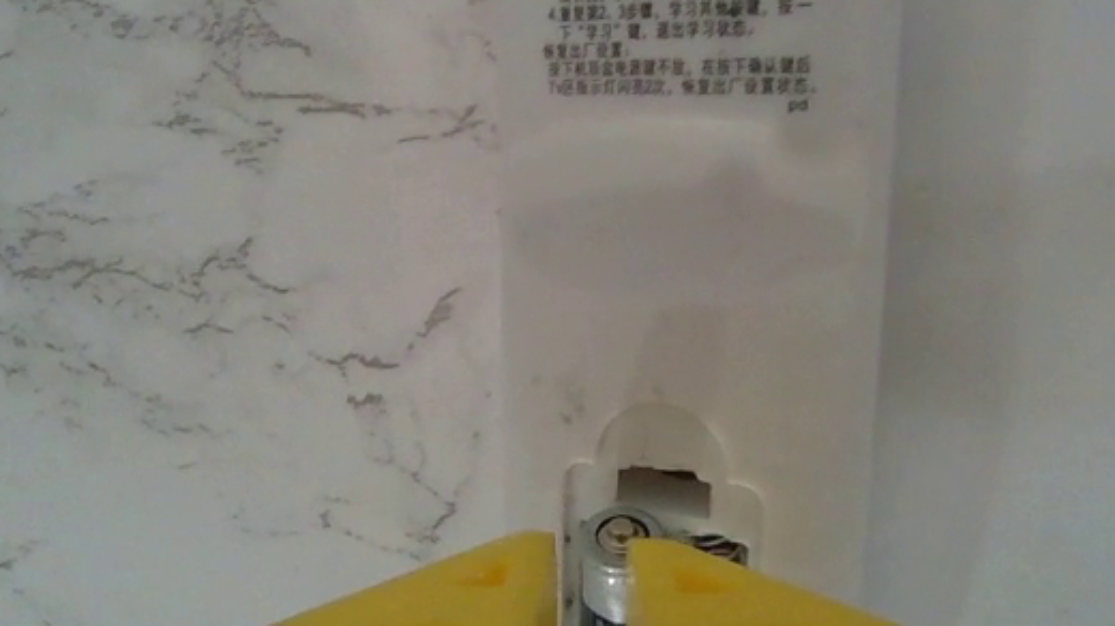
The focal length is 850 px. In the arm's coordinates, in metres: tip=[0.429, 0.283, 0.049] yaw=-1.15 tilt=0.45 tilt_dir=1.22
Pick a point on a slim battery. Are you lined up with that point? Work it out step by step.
Slim battery: at (610, 556)
Spot straight below the gripper: (613, 547)
Offset right in the picture ≈ 0.001 m
Offset up in the picture ≈ -0.001 m
Picture right, in the arm's axes = (cos(yaw), sin(yaw)) = (cos(-1.15), sin(-1.15)) = (0.408, -0.913)
Picture up, in the arm's axes = (-sin(yaw), cos(yaw)) = (0.913, 0.408)
Move = offset right * picture right + offset up * picture up = 0.001 * (0.408, -0.913) + (-0.001) * (0.913, 0.408) = (-0.001, -0.001) m
Goal = tip + move = (0.429, 0.283) + (-0.001, -0.001) = (0.428, 0.282) m
Length of the move = sqrt((-0.001)^2 + (-0.001)^2) = 0.001 m
Lined up (within 0.02 m)? 0.001 < 0.02, so yes
